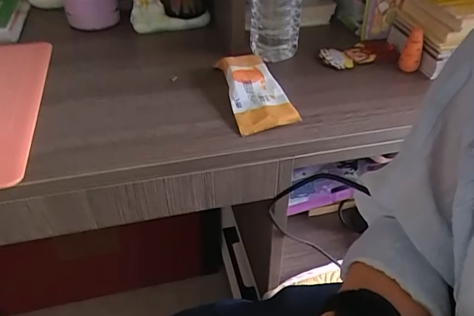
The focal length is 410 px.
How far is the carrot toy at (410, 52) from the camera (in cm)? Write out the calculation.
Endpoints: (417, 26), (406, 72)
Actual size: about 6.9 cm
Size in the image = sqrt((417 - 406)^2 + (72 - 26)^2) = 47 px
Distance = focal length * actual size / size in the image = 410 * 6.9 / 47 = 60.2 cm
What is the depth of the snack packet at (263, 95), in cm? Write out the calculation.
Endpoints: (242, 55), (270, 128)
Actual size: about 10.0 cm
Size in the image = sqrt((270 - 242)^2 + (128 - 55)^2) = 78 px
Distance = focal length * actual size / size in the image = 410 * 10.0 / 78 = 52.6 cm
